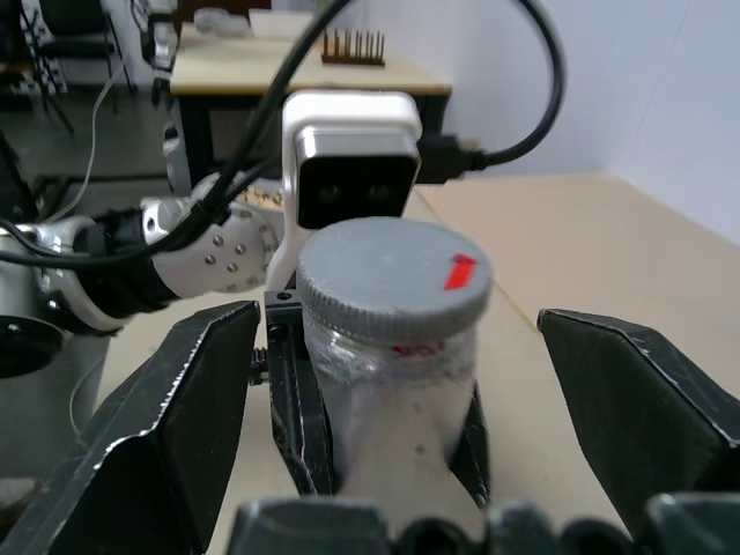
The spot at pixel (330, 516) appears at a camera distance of 5.0 centimeters.
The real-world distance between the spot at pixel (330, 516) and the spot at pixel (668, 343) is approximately 6.0 centimeters.
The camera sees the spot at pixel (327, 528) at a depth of 4.8 centimeters.
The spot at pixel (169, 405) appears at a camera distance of 6.1 centimeters.
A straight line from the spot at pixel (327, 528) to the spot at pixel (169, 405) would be 2.8 centimeters long.
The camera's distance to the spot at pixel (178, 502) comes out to 6.3 centimeters.
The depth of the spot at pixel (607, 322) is 8.3 centimeters.
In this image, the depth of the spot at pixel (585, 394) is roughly 8.6 centimeters.
